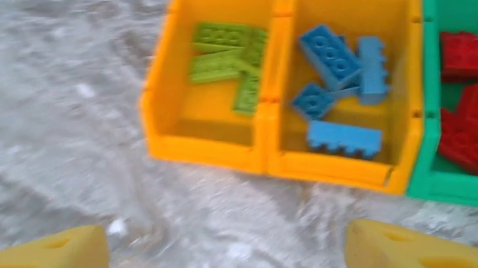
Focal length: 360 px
### Along the gripper's forward direction, how far do the fingertips have left to the orange bin at x=339, y=169? [cm] Return JSON.
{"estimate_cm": 18.5}

### Give the distance from the end effector fingertips to the green bin at x=448, y=187. [cm] Return JSON.
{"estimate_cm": 26.6}

### How far left/right must the TCP travel to sit in line with the orange bin at x=339, y=169? [cm] Return JSON. Use signs: + is right.
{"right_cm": 10.2}

